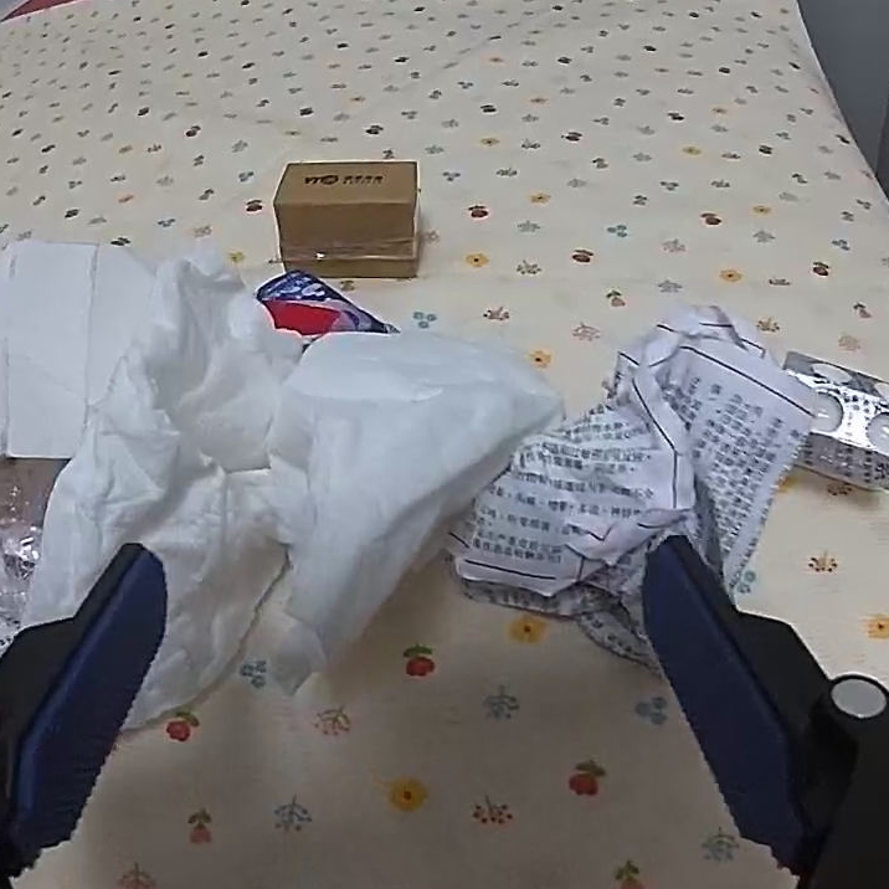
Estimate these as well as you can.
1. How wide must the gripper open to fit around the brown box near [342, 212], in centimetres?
About 4.6 cm, judging by the image.
